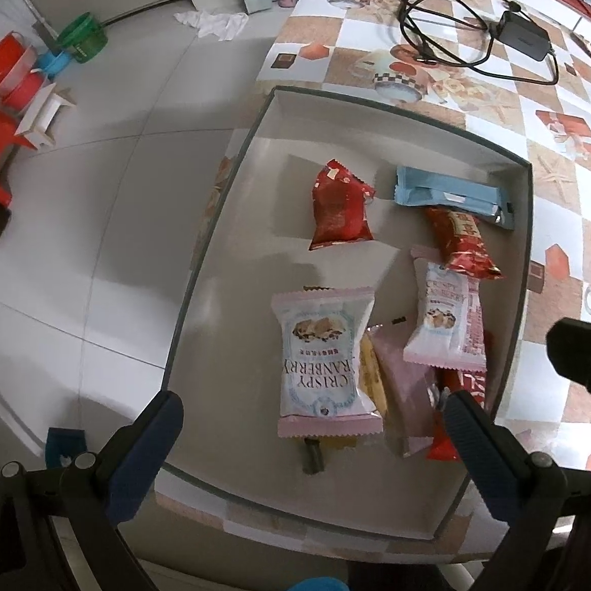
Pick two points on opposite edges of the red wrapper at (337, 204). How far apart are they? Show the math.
Actual size: about 3.2 cm
Opposite edges: (313, 204), (364, 206)
Size in pixels = sqrt((364 - 313)^2 + (206 - 204)^2) = 51 px
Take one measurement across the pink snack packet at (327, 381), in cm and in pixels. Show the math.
Actual size: about 7.8 cm
Opposite edges: (323, 289), (330, 436)
Size in pixels = sqrt((330 - 323)^2 + (436 - 289)^2) = 147 px
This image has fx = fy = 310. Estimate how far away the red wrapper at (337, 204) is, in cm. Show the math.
Distance = focal length * actual size / size in pixels = 310 * 3.2 / 51 = 19.5 cm
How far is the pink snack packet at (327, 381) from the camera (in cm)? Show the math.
Distance = focal length * actual size / size in pixels = 310 * 7.8 / 147 = 16.4 cm
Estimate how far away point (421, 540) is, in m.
0.16
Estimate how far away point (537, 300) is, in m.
0.20
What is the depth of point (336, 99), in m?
0.19
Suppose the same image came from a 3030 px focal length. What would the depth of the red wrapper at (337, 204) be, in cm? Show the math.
Distance = focal length * actual size / size in pixels = 3030 * 3.2 / 51 = 190.1 cm
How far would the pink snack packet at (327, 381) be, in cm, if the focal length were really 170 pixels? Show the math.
Distance = focal length * actual size / size in pixels = 170 * 7.8 / 147 = 9.0 cm
